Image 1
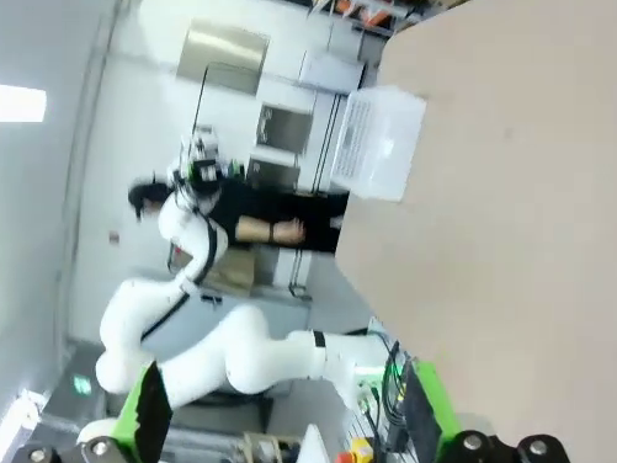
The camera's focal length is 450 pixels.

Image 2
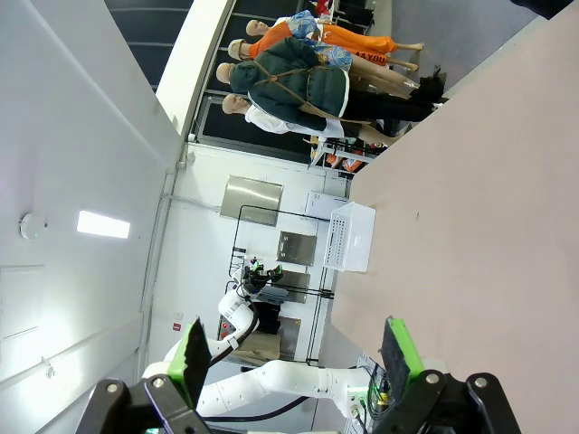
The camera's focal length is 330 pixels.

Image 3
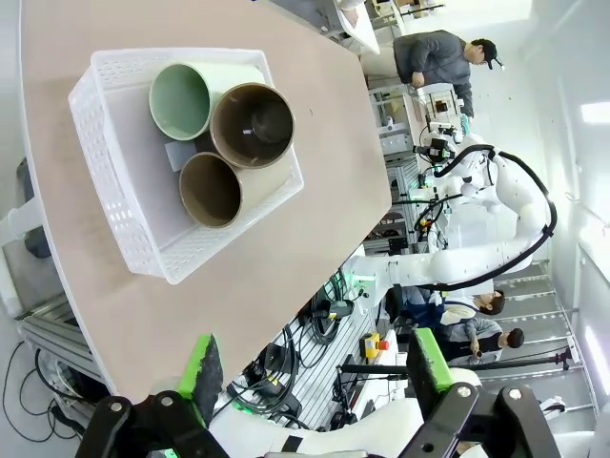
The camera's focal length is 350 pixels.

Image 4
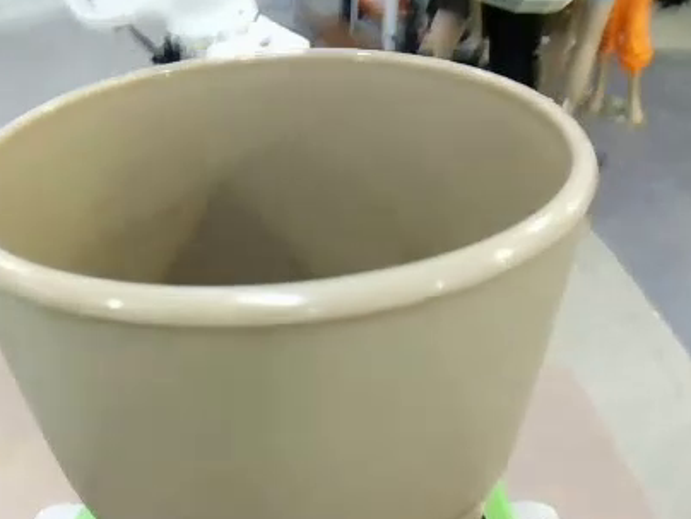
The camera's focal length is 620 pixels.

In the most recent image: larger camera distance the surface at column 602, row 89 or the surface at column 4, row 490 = The surface at column 602, row 89
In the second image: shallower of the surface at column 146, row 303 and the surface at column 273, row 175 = The surface at column 146, row 303
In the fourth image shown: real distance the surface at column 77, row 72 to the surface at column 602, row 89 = 2.58 metres
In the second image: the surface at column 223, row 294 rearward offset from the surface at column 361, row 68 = 1.91 metres
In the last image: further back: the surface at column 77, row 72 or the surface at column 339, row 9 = The surface at column 339, row 9
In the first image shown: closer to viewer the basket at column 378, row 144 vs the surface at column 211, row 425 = The basket at column 378, row 144
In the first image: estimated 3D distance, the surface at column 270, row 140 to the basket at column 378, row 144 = 3.38 metres
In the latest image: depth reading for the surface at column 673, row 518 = 1.34 metres
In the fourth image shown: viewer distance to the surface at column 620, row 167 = 2.42 metres
